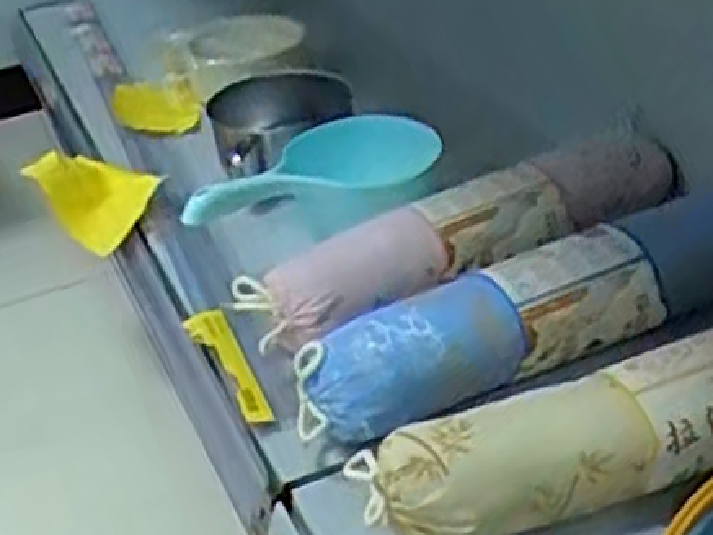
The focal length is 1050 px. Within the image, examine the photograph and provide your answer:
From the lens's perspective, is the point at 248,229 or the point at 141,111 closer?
the point at 248,229

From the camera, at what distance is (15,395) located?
1.29 meters

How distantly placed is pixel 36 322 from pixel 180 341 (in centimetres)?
18.7

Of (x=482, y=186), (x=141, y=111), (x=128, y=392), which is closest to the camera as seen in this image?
(x=482, y=186)

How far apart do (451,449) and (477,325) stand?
0.12m

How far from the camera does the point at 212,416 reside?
3.978 ft

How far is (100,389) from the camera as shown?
4.202ft

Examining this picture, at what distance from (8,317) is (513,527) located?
2.609 feet

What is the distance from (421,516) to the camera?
59.6 cm

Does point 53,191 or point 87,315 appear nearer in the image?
point 53,191

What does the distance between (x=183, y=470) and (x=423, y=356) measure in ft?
2.36

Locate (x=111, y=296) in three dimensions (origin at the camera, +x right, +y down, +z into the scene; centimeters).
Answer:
(-27.3, 3.2, 116.4)

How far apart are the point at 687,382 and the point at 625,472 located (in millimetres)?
69

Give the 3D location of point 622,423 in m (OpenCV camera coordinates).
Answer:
(0.154, 0.091, 0.616)

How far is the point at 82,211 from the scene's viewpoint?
1.06 m

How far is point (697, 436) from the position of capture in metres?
0.62

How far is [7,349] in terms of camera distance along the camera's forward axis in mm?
1243

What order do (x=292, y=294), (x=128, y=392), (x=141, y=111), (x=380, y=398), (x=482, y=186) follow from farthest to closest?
1. (x=128, y=392)
2. (x=141, y=111)
3. (x=482, y=186)
4. (x=292, y=294)
5. (x=380, y=398)

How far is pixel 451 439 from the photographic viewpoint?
602mm

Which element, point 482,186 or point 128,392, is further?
point 128,392

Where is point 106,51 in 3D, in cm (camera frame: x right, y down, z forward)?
(-33.0, -28.6, 138.2)

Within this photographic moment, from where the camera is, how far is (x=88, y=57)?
1411 millimetres

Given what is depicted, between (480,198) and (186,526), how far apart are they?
0.74m
